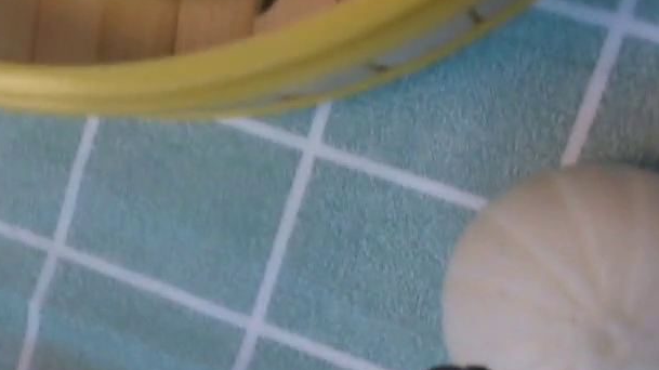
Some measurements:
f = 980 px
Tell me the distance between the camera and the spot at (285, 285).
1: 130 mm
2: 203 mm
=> 2
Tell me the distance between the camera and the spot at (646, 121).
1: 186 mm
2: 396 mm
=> 1
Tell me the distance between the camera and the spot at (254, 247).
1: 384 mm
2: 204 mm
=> 2
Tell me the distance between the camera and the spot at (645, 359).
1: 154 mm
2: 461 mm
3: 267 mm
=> 1
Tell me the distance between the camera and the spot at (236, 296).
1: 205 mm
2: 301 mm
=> 1
